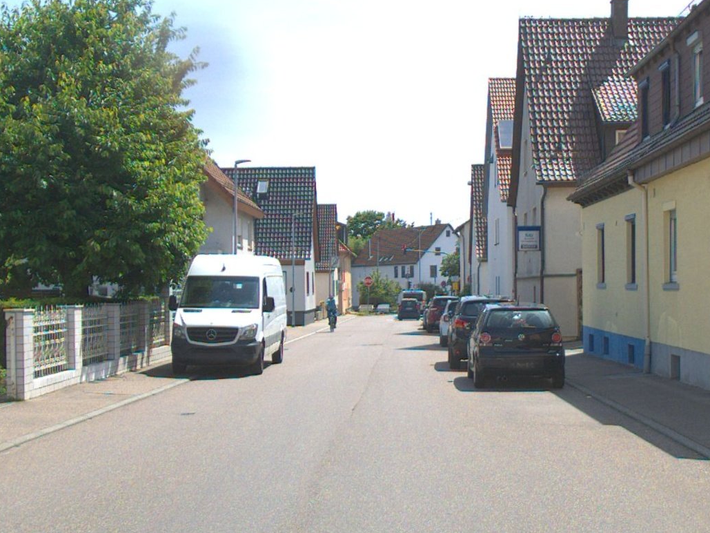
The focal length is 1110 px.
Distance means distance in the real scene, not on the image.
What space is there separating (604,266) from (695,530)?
64.6 ft

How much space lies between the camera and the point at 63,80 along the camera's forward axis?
75.0 feet

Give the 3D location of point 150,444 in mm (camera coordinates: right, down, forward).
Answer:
(-2292, 1903, 12537)

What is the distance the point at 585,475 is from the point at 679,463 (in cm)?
120

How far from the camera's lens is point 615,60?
39.4m

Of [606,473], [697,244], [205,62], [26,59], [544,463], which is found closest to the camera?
[606,473]

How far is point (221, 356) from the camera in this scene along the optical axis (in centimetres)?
2384

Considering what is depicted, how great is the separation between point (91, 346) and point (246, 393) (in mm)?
4872

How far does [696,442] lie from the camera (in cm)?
1161

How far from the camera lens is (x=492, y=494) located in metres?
8.77

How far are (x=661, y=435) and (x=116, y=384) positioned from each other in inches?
468

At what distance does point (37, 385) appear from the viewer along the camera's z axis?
18619 millimetres

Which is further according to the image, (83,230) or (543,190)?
(543,190)

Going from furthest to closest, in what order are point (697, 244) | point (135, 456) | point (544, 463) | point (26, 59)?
point (26, 59) → point (697, 244) → point (135, 456) → point (544, 463)

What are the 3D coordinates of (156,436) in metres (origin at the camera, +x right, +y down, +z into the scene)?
(-2.37, 1.93, 13.36)

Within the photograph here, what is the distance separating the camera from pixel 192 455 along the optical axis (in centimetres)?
1143

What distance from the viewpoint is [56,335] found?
2023 centimetres

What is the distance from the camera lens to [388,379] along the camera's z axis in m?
21.5

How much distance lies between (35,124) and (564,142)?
20.5 meters

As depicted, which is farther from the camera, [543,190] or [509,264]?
[509,264]

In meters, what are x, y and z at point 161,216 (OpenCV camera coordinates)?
(-4.04, -0.98, 23.46)

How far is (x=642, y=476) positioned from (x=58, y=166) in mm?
15983

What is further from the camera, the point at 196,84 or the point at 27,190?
the point at 196,84
